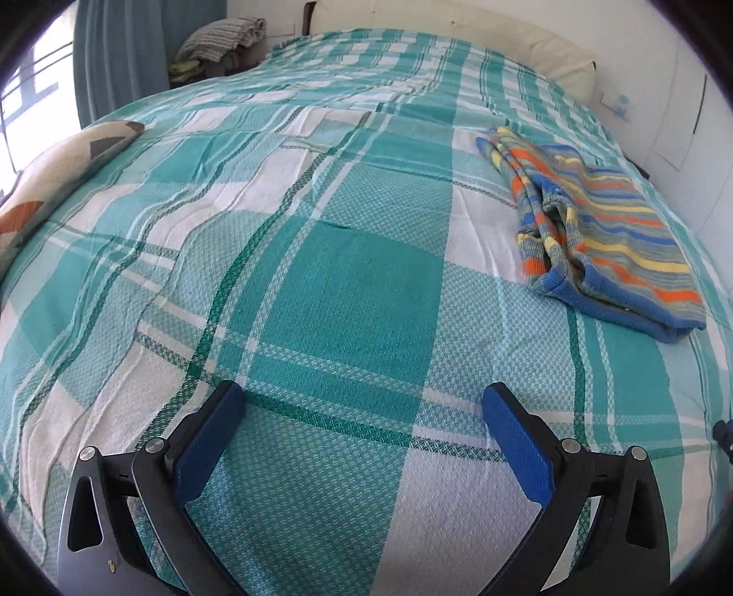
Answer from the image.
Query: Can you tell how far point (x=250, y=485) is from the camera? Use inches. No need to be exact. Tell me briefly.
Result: Somewhere near 3 inches.
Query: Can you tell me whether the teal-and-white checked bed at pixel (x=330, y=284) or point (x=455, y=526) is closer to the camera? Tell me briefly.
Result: Point (x=455, y=526) is closer to the camera.
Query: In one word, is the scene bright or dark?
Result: Bright
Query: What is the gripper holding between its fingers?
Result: Nothing, it is empty
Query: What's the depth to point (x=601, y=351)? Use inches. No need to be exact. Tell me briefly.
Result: About 4 inches from the camera.
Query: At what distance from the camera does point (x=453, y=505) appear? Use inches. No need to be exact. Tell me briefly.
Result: Somewhere near 3 inches.
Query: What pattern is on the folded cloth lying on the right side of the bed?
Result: Multicoloured stripes
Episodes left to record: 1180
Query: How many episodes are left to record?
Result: There are 1180 episodes left to record.
